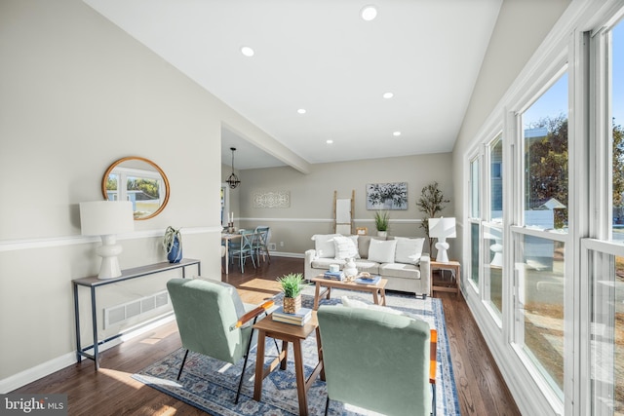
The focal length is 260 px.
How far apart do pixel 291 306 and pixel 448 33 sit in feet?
9.00

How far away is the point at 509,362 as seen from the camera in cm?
186

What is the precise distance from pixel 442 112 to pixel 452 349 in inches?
129

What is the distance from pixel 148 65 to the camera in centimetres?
277

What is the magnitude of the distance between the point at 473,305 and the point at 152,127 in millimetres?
4304

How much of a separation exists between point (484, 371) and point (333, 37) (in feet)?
10.4

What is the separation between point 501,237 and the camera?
7.48ft

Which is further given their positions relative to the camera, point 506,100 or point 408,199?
point 408,199

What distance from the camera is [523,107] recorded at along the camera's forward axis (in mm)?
1804

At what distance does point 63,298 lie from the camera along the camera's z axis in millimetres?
2115

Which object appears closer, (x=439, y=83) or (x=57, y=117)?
(x=57, y=117)

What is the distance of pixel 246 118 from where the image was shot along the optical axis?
4230 millimetres

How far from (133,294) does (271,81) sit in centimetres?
290

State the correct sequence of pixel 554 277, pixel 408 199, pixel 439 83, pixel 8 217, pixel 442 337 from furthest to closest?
pixel 408 199 > pixel 439 83 > pixel 442 337 > pixel 8 217 > pixel 554 277

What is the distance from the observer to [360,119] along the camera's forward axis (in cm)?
430

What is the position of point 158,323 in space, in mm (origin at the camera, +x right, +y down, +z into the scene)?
(-1704, 1287, 2836)

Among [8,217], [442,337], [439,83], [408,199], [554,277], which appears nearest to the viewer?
[554,277]

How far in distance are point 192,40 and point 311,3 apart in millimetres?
1315

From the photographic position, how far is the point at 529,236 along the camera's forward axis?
67.3 inches

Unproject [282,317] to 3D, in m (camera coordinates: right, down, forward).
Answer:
(-0.21, 0.77, 1.79)

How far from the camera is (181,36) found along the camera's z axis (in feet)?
8.40

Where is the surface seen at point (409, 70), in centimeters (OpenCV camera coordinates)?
(111, -157, 291)

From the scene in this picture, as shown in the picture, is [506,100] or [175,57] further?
[175,57]
